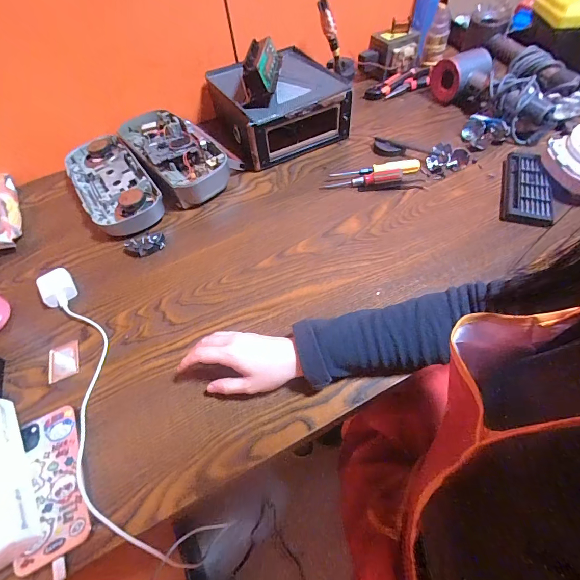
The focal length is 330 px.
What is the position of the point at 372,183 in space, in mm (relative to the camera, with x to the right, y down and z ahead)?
(142, -183, 563)

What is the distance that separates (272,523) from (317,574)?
0.165 m

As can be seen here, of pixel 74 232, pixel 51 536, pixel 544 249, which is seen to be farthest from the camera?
pixel 74 232

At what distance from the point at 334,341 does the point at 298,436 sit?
0.110 m

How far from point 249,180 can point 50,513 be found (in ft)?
1.770

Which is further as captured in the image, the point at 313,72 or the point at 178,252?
the point at 313,72

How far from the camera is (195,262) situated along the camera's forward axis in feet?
1.686

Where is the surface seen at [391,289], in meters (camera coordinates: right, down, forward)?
(0.141, -0.001, 0.456)

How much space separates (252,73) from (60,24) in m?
0.503

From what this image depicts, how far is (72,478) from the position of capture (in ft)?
1.120

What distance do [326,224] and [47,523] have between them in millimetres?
496

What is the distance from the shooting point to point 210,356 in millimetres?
363

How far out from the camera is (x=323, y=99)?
0.576 metres

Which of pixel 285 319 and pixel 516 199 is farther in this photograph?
pixel 516 199

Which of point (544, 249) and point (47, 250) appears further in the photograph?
point (47, 250)

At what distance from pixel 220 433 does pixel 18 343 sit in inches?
12.53

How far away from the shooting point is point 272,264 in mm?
499

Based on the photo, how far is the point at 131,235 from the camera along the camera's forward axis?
551mm

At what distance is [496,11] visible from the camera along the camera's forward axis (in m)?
0.758

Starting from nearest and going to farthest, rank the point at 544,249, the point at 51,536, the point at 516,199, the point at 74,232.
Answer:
1. the point at 51,536
2. the point at 544,249
3. the point at 516,199
4. the point at 74,232

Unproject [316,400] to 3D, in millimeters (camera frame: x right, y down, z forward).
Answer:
(30, 127, 377)

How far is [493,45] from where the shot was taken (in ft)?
2.043

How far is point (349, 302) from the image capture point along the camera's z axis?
450 millimetres
